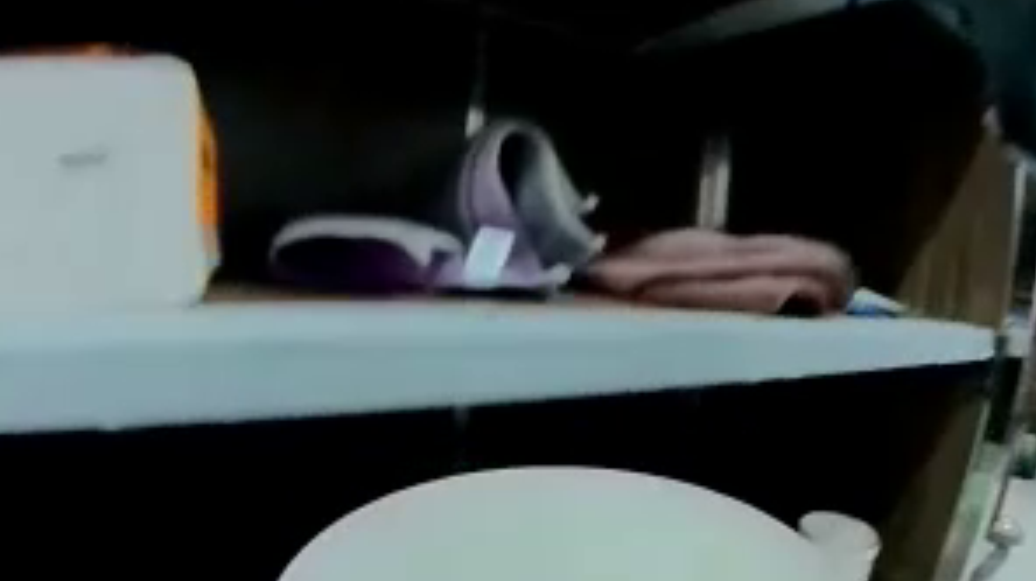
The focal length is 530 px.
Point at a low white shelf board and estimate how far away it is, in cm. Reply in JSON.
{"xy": [306, 355], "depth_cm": 13.7}
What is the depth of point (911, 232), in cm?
49.7
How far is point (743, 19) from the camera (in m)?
0.465
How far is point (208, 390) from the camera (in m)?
0.126
